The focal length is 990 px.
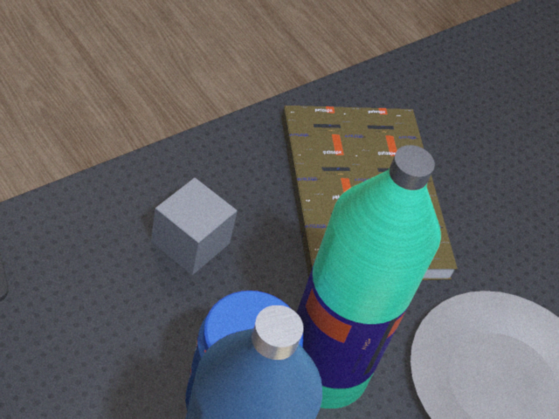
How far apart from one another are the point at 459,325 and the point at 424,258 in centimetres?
26.8

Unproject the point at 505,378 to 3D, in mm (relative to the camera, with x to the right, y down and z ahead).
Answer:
(225, 168, 982)

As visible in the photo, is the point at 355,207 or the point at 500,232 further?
the point at 500,232

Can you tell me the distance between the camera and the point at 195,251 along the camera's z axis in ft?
3.170

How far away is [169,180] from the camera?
3.501 feet

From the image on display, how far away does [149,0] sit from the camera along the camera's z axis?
2.363 meters

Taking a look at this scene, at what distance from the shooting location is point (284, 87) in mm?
2261

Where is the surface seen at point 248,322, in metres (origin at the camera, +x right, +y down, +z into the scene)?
(-0.026, 0.094, 0.821)

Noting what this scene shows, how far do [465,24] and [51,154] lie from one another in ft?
3.325

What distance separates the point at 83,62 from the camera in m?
2.198

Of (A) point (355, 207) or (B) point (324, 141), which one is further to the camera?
(B) point (324, 141)

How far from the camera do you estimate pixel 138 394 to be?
2.973 feet

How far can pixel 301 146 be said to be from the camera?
3.619ft

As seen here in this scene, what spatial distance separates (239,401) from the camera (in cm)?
63.4

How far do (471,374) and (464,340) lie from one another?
3.8cm

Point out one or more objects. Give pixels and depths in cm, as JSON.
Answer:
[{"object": "cube", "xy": [193, 225], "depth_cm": 96.3}]

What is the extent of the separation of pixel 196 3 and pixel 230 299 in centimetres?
166.5

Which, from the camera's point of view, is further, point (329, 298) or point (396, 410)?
point (396, 410)
